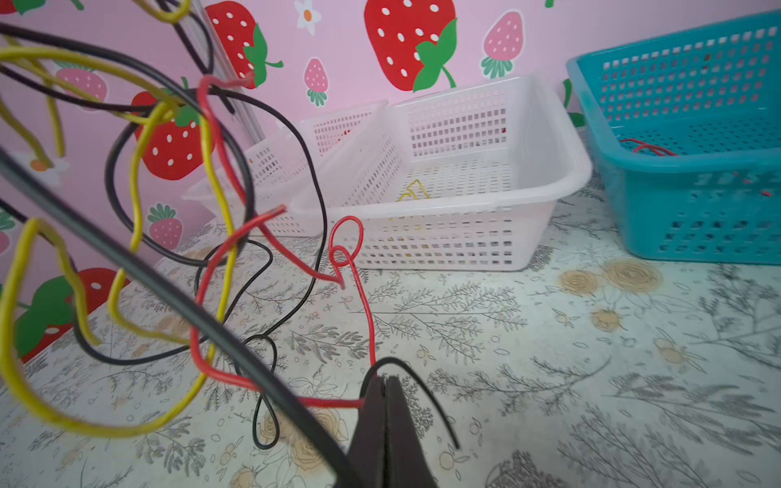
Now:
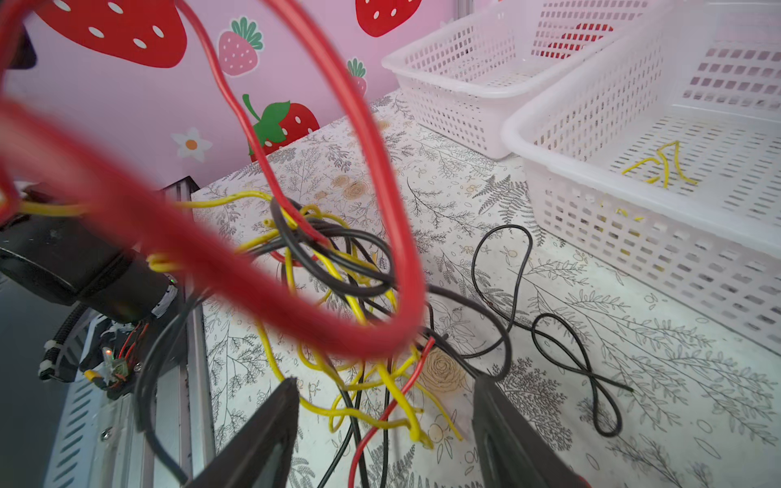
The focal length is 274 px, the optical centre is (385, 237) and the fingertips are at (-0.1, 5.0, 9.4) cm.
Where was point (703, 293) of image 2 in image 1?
[466, 256]
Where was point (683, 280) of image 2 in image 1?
[452, 254]
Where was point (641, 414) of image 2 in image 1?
[463, 358]
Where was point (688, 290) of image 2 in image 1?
[459, 259]
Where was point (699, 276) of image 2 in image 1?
[458, 246]
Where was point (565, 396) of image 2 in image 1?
[417, 383]
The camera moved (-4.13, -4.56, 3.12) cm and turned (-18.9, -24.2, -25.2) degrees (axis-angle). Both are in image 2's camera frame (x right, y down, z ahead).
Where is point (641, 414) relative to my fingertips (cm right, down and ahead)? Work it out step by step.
Same point in image 1: (463, 358)
Lens distortion: small
Without the rotation = (463, 358) rotated by (18.9, 24.2, 25.2) degrees = (543, 323)
Parallax in x = 543 − 641 = -98 px
Pixels from centre = 543 − 385 = 158 px
Depth = (focal length × move right − pixels from centre × move ahead) ÷ parallax = (274 × (-4.13) − 158 × 3.12) ÷ (-98) = (-1131.62 − 492.96) ÷ (-98) = -1624.58 ÷ (-98) = 16.6 cm
Right of the camera ≈ 15.6 cm
Down from the camera ≈ 10.1 cm
Offset = (right, down, depth) − fingertips = (15.6, 10.1, 16.6) − (-0.1, 5.0, 9.4) = (15.7, 5.1, 7.2) cm
Between the fingers? no
